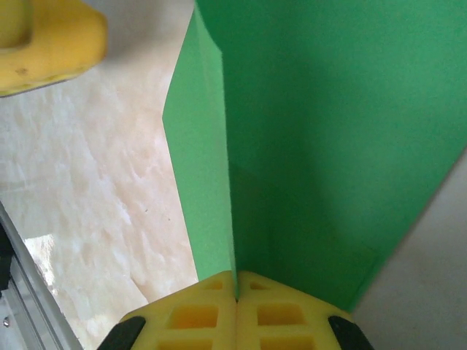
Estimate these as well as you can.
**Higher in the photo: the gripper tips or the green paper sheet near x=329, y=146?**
The green paper sheet near x=329, y=146

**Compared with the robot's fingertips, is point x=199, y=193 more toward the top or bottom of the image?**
Top

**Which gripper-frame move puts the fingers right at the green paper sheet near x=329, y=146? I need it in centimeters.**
Right 2.6 cm; up 4.6 cm; forward 0.6 cm

